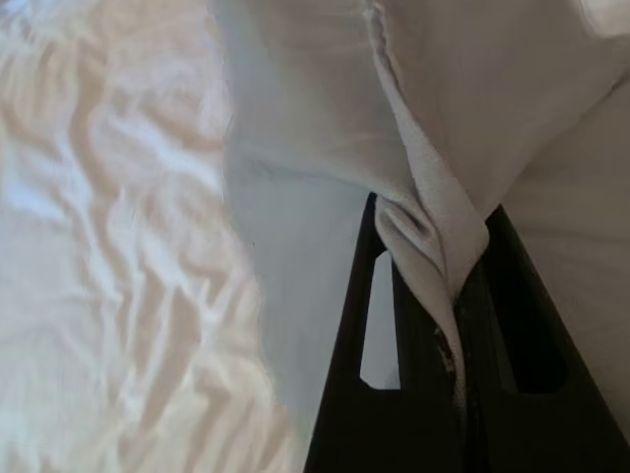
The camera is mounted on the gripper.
The actual distance between point column 211, row 388 and point column 105, row 223 is close to 10.0 in.
The actual distance between point column 608, row 7 and point column 110, row 20 is close to 25.7 in.
The actual distance between point column 9, row 462 and point column 164, row 241 is close to 10.0 in.
In this image, the depth of point column 110, row 20 is roughly 35.7 in.
